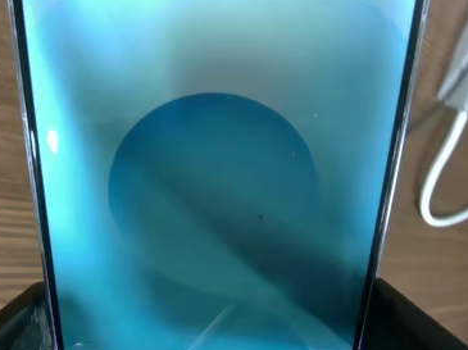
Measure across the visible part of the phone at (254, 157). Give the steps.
Actual size ≈ 7.0 cm
Edge pixels: (28, 157), (398, 157)
Apparent size = 398 - 28 = 370 px
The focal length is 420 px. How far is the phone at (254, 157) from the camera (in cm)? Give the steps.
Distance from the camera = focal length * actual size / apparent size = 420 * 7.0 / 370 = 7.9 cm
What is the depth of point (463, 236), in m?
0.465
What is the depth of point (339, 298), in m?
0.088
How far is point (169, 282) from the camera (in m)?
0.086
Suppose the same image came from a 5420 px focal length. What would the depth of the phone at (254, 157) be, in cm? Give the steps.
Distance from the camera = focal length * actual size / apparent size = 5420 * 7.0 / 370 = 102.5 cm
